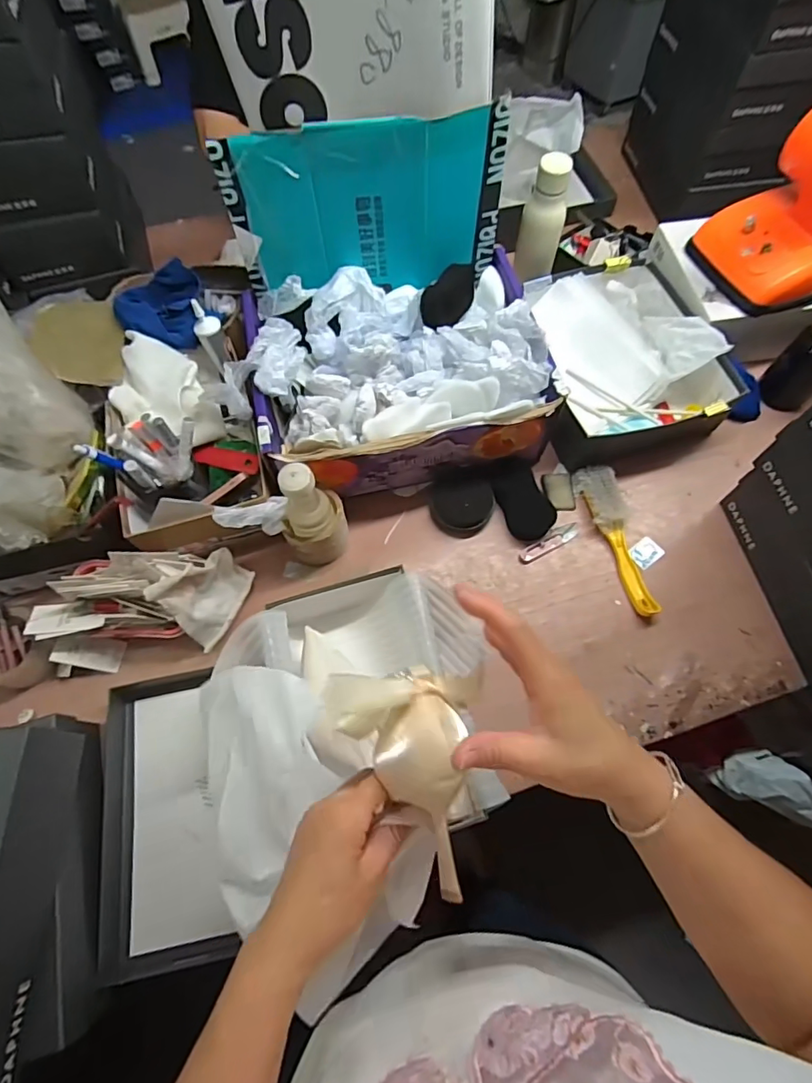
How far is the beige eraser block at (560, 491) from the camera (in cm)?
77.0
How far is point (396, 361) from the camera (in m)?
0.663
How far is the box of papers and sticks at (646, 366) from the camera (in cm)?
80.5
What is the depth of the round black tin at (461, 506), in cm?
75.0
